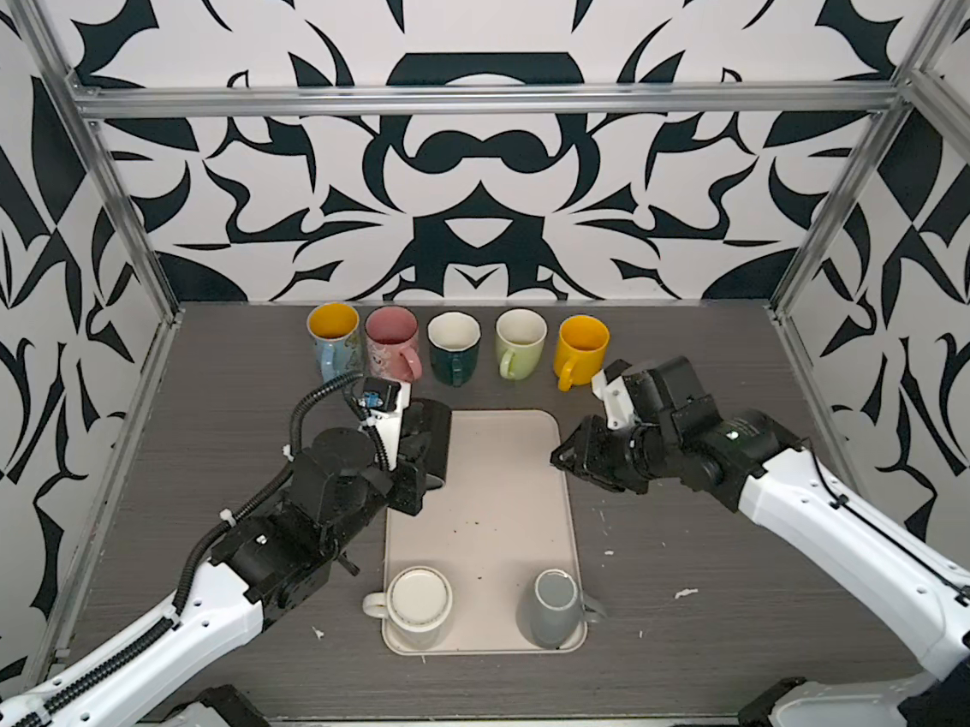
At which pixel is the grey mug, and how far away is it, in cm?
(559, 606), 77.6 cm
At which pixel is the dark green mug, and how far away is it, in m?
(453, 338), 1.089 m
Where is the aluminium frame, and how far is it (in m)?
(96, 102), 0.953 m
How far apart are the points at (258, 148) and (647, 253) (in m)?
0.703
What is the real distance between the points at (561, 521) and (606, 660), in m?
0.196
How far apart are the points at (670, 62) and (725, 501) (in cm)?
66.7
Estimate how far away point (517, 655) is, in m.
0.824
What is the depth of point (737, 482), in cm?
54.6
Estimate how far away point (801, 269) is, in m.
1.186
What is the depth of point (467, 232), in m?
1.164
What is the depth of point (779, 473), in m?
0.532
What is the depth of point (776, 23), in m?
0.886
